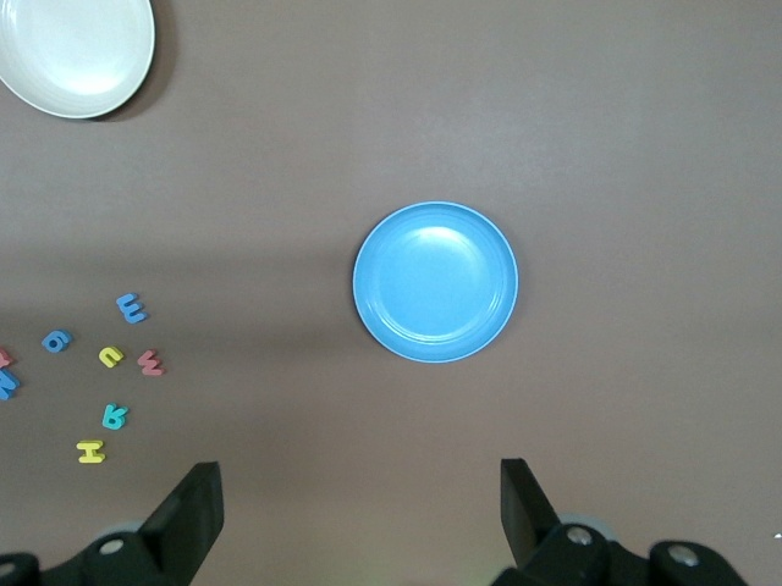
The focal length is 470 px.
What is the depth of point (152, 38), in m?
0.515
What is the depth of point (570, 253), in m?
0.579
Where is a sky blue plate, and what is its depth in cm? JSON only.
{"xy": [435, 275], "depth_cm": 58.6}
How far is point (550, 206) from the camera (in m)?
0.569
